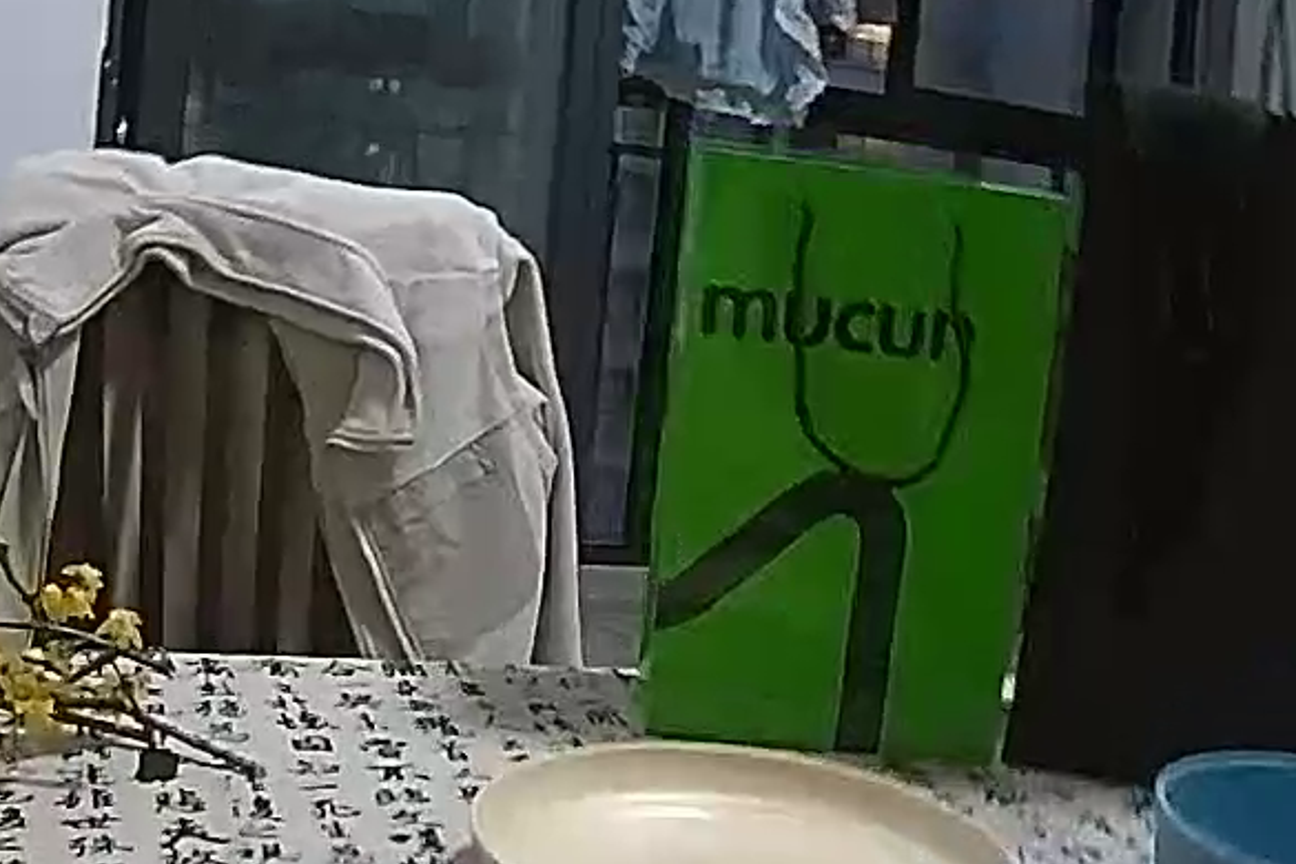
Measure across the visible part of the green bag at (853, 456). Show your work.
Actual size: about 18.7 cm
Opposite edges: (660, 434), (1043, 479)
Size in pixels = sqrt((1043 - 660)^2 + (479 - 434)^2) = 386 px
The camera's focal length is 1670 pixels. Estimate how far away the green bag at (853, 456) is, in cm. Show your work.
Distance = focal length * actual size / size in pixels = 1670 * 18.7 / 386 = 80.9 cm
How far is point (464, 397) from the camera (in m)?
1.448
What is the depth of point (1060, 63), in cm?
355.5
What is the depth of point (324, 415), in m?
1.460
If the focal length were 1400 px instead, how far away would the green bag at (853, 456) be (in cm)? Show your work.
Distance = focal length * actual size / size in pixels = 1400 * 18.7 / 386 = 67.8 cm
